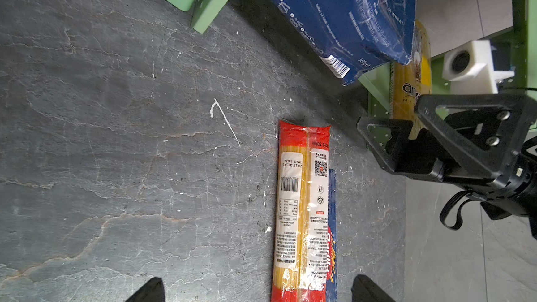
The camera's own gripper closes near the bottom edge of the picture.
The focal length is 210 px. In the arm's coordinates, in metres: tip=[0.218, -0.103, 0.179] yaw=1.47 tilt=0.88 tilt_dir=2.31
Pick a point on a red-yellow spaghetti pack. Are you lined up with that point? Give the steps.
Red-yellow spaghetti pack: pixel (300, 220)
Spot straight below the gripper: (158, 240)
Gap right in the image ≈ 0.190 m
Gap up in the image ≈ 0.013 m
Image right, in the arm's axes = (cos(yaw), sin(yaw)) = (cos(1.47), sin(1.47)) = (0.101, 0.995)
Image up, in the arm's axes = (-sin(yaw), cos(yaw)) = (-0.995, 0.101)
Move = gap right × image right + gap up × image up = 0.190 × (0.101, 0.995) + 0.013 × (-0.995, 0.101) = (0.006, 0.190) m
Goal = tip + move = (0.218, -0.103) + (0.006, 0.190) = (0.224, 0.087) m
Length of the move = √(0.006² + 0.190²) = 0.190 m
Lined up (within 0.02 m)? 0.190 ≥ 0.02, so no
